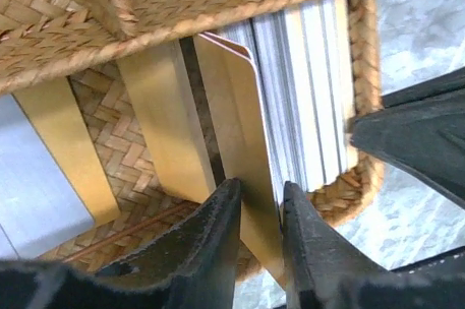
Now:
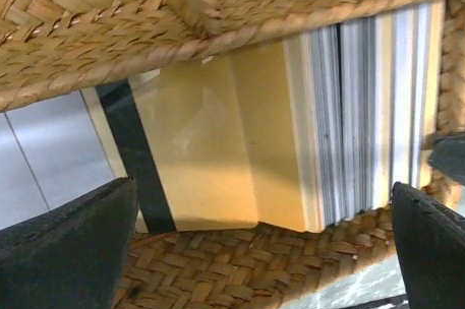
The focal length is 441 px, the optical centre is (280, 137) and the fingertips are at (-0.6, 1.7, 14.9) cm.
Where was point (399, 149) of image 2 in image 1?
[325, 134]
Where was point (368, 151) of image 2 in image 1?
[296, 137]
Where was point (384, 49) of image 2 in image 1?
[296, 42]
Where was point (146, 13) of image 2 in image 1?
[72, 26]
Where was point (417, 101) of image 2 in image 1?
[334, 88]
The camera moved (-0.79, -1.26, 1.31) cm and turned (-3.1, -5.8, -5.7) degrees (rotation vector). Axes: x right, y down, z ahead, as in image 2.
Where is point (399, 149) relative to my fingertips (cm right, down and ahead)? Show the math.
In image 1: (325, 134)
Lens distortion: small
Corrected for the turn = (325, 134) rotated by (3.1, 5.8, 5.7) degrees = (372, 117)
Parallax in y = 117 - 149 = -32 px
Pixels from centre = 117 - 137 = -20 px
Depth = (focal length * move down - pixels from centre * move ahead) / parallax = (441 * (-1.26) - (-20) * 1.31) / (-32) = (-555.66 - (-26.2)) / (-32) = -529.46 / (-32) = 16.5 cm
Right of the camera = (x - centre x) * depth / focal length = (399 - 280) * 16.5 / 441 = 4.5 cm
Down from the camera = (y - centre y) * depth / focal length = (149 - 137) * 16.5 / 441 = 0.4 cm
From the fingertips = (right, down, depth) - fingertips = (4.5, 0.4, 16.5) - (-0.6, 1.7, 14.9) = (5.1, -1.3, 1.6) cm
Would closing now pinch that exact spot? no
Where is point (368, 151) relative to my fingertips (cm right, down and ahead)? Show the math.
In image 1: (296, 137)
Lens distortion: small
Corrected for the turn = (296, 137) rotated by (3.1, 5.8, 5.7) degrees = (342, 117)
Parallax in y = 117 - 151 = -34 px
Pixels from centre = 117 - 137 = -20 px
Depth = (focal length * move down - pixels from centre * move ahead) / parallax = (441 * (-1.26) - (-20) * 1.31) / (-34) = (-555.66 - (-26.2)) / (-34) = -529.46 / (-34) = 15.6 cm
Right of the camera = (x - centre x) * depth / focal length = (368 - 280) * 15.6 / 441 = 3.1 cm
Down from the camera = (y - centre y) * depth / focal length = (151 - 137) * 15.6 / 441 = 0.5 cm
From the fingertips = (right, down, depth) - fingertips = (3.1, 0.5, 15.6) - (-0.6, 1.7, 14.9) = (3.7, -1.2, 0.7) cm
Would closing now pinch that exact spot? maybe
